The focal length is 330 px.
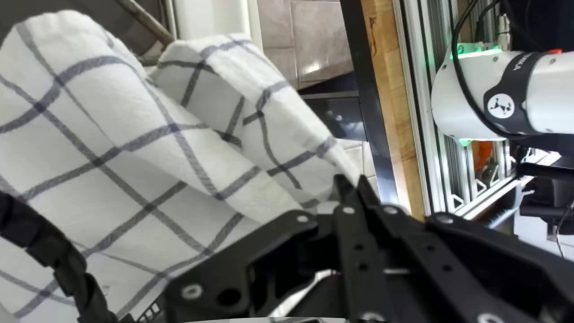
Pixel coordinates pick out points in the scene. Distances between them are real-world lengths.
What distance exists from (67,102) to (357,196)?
0.479 feet

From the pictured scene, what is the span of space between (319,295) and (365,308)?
0.058 feet

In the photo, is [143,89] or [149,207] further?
[149,207]

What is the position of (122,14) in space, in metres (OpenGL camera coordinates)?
(-0.106, 0.094, -0.209)

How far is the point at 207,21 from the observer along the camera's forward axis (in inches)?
9.03

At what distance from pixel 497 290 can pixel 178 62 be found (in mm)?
157

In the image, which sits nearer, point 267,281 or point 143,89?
point 267,281

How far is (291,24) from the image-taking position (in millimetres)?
986

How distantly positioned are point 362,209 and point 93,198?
0.148 meters

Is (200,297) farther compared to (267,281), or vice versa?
(267,281)

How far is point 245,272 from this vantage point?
0.093 meters

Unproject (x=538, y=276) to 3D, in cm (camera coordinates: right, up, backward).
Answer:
(7.1, -3.2, -9.4)

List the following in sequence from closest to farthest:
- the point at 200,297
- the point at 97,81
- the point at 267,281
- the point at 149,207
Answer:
the point at 200,297 → the point at 267,281 → the point at 97,81 → the point at 149,207

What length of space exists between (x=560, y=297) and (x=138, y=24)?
0.246 m

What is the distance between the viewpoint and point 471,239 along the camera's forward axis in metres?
0.109

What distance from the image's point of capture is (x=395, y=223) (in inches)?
4.69

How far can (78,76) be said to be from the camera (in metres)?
0.150

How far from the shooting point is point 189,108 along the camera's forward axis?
0.167 metres

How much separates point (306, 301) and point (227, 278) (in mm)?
22

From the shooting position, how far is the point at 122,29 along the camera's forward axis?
210 millimetres

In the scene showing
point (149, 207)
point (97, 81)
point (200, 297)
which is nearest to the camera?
point (200, 297)

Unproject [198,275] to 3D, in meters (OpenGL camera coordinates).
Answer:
(-0.025, -0.031, -0.091)

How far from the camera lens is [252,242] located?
0.347ft
